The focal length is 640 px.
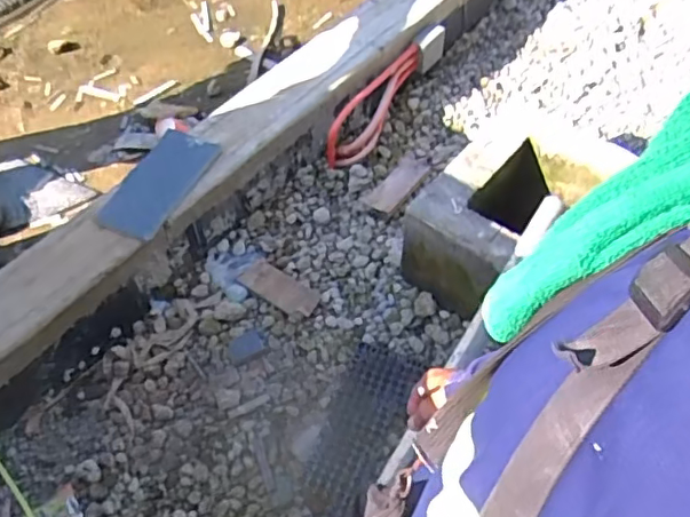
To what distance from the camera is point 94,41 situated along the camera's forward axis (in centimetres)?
236.5

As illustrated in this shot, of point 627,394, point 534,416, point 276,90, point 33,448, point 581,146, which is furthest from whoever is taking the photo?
point 581,146

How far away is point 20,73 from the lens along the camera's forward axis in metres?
2.309

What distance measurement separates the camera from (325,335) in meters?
1.665

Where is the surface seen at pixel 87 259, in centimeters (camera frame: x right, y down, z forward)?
(-60.9, 0.1, 152.5)

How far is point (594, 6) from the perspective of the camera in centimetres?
251.2

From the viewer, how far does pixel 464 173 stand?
1.606m

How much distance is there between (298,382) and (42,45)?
1655mm

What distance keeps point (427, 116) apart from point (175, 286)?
39.87 inches

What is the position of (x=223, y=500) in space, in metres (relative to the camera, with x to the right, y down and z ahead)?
(-0.272, 0.543, 1.446)

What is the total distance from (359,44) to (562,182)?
778mm

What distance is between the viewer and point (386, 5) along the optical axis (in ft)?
7.087

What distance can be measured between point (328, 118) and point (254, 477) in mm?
1041

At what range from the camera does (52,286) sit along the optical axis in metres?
1.495

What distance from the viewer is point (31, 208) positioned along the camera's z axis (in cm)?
189.1

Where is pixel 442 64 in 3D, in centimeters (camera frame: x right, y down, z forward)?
(33.6, -67.1, 222.9)

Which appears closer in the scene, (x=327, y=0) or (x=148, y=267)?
(x=148, y=267)

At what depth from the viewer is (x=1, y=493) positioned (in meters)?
1.433

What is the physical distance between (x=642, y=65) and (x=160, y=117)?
1699mm

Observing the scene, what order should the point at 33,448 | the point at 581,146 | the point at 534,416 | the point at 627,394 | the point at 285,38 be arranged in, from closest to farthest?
the point at 627,394 → the point at 534,416 → the point at 33,448 → the point at 581,146 → the point at 285,38

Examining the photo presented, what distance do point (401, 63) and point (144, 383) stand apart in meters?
1.251

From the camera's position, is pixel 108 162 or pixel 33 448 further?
pixel 108 162
